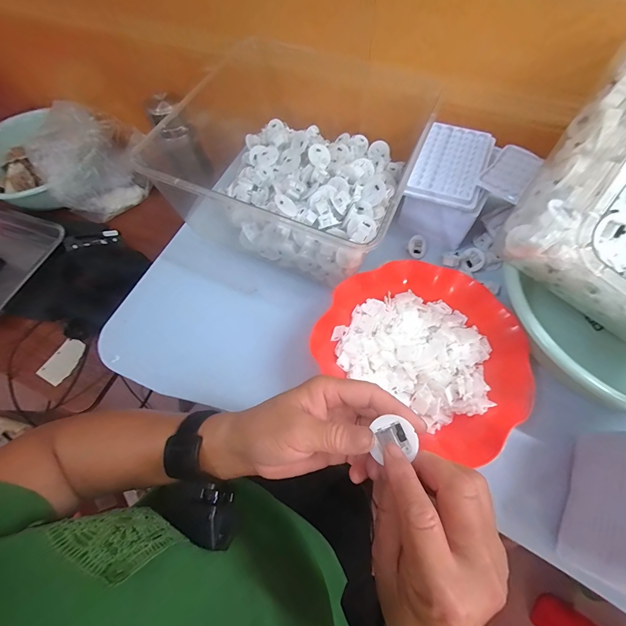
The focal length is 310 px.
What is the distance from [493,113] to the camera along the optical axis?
43.4 cm

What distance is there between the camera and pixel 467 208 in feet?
1.317

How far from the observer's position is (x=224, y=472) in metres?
0.252

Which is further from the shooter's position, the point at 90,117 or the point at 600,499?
the point at 90,117

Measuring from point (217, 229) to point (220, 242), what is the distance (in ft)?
0.071

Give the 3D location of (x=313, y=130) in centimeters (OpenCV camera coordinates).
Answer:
(0.1, -30.6, 52.8)

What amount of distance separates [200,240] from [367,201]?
0.253 metres

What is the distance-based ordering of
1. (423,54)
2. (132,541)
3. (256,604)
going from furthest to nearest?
1. (423,54)
2. (256,604)
3. (132,541)

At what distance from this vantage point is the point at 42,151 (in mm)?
626

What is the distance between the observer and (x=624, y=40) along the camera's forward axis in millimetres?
327

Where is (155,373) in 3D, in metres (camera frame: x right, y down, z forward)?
(-0.206, 0.079, 0.413)

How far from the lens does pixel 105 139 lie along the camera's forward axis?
68.7 centimetres

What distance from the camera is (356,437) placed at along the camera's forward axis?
210 mm

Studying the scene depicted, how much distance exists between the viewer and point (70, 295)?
0.577m

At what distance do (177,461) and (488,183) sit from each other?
0.462 meters

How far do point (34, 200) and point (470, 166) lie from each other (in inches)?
33.03

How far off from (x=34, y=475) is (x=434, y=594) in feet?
1.013

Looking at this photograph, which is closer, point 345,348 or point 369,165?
point 345,348

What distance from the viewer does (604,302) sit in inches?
11.08

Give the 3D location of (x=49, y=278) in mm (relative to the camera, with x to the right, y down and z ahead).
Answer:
(-493, -65, 590)

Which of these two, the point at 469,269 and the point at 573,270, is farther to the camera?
the point at 469,269

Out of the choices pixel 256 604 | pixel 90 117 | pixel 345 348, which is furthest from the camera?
pixel 90 117

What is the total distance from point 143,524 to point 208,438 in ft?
0.242
